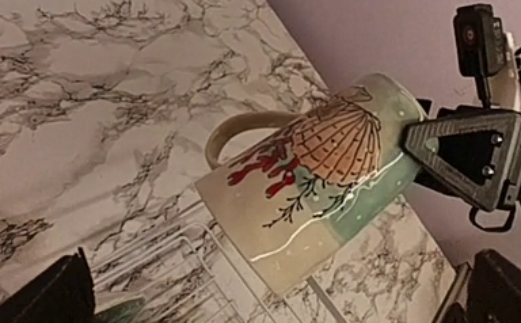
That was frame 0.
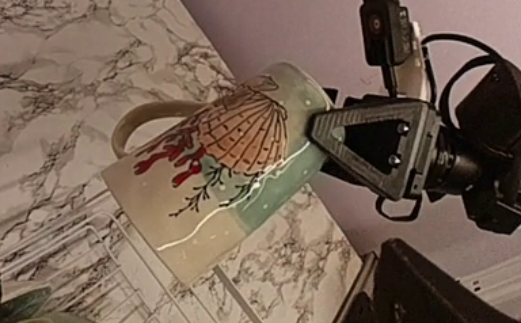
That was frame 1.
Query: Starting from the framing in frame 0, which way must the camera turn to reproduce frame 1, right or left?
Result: Right.
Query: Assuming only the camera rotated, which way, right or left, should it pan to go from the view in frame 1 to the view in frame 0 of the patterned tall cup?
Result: Left.
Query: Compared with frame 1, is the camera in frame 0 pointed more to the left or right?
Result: Left.
